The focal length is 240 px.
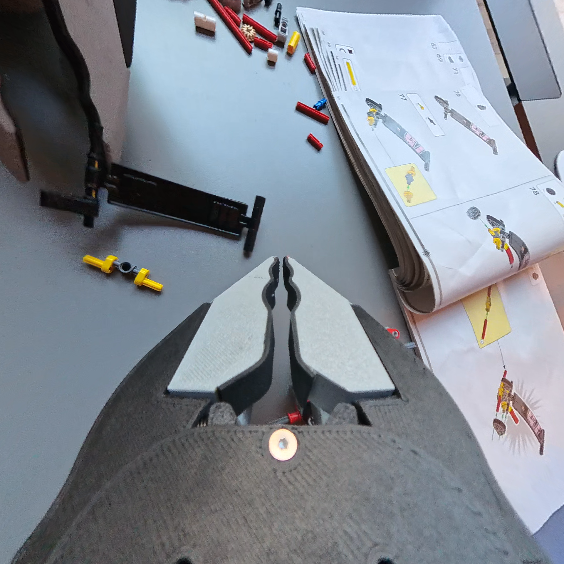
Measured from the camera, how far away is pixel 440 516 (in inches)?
1.61

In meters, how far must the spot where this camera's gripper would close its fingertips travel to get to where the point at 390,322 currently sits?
0.122

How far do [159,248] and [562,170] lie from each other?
47.8cm

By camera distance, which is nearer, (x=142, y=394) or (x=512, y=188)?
(x=142, y=394)

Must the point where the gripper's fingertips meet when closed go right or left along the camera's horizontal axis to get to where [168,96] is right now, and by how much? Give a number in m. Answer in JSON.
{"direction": "left", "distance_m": 0.084}

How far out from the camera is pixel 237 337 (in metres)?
0.080

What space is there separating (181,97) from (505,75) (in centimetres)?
39.9

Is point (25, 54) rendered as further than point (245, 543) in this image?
Yes

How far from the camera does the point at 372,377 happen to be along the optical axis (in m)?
0.068

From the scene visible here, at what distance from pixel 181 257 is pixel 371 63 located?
10.17 inches

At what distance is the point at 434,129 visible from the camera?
0.741 feet

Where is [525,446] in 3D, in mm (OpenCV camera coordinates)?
(235, 159, 228)

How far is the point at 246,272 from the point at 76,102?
15.9cm

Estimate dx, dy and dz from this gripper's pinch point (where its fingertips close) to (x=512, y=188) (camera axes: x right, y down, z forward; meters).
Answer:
(0.211, -0.072, 0.064)

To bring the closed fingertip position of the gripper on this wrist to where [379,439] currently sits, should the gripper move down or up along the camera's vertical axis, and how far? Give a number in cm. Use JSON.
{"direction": "down", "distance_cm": 4.8}

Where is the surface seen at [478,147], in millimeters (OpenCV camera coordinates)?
(191, -131, 230)

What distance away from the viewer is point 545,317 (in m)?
0.257

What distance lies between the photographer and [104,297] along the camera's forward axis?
0.494ft

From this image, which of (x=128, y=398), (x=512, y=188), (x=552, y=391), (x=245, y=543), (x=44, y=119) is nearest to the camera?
(x=245, y=543)

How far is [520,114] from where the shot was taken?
302 millimetres

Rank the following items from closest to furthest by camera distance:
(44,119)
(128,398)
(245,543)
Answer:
(245,543)
(128,398)
(44,119)

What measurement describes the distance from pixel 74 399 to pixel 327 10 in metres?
0.380

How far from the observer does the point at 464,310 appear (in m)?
0.227

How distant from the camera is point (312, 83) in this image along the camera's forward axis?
21.5cm

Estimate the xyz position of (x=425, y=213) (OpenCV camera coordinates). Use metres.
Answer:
(0.115, -0.055, 0.189)

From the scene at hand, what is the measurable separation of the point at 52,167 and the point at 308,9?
256 mm

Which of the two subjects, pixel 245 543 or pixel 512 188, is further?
pixel 512 188
